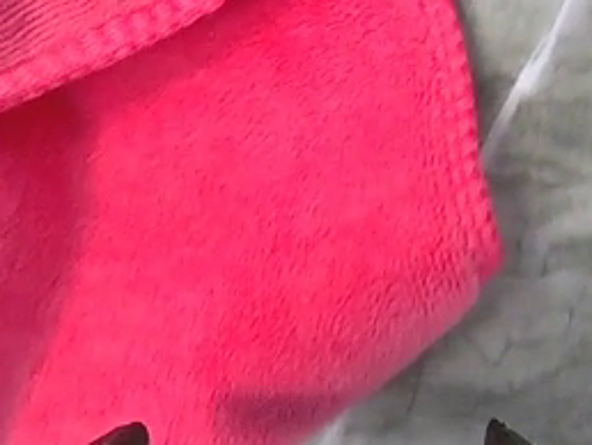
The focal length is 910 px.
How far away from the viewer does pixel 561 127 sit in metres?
0.15

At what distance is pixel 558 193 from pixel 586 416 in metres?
0.04

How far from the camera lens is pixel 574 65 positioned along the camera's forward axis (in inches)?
5.95

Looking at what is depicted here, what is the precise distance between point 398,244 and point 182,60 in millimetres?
51

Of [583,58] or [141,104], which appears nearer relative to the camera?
[583,58]

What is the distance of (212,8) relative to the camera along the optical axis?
5.86 inches

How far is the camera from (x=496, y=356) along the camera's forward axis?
165 millimetres

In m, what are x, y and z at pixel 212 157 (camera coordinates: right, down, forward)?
(-0.015, -0.012, 0.172)

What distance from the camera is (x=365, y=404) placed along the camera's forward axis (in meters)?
0.17

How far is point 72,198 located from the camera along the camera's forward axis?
178 millimetres

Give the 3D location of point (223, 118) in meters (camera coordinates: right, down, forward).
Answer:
(-0.013, -0.019, 0.170)

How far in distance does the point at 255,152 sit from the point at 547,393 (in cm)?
7.0

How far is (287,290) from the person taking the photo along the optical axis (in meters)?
0.17

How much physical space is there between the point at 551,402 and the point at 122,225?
0.09 metres

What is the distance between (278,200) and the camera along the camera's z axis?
16.8cm

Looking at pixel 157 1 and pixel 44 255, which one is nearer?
pixel 157 1

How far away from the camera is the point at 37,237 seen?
176 mm

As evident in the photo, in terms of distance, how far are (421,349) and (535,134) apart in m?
0.04

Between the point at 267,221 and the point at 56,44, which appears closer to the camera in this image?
the point at 56,44

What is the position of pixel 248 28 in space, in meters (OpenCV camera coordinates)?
(-0.008, -0.033, 0.164)

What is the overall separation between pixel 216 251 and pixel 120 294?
2.2 cm
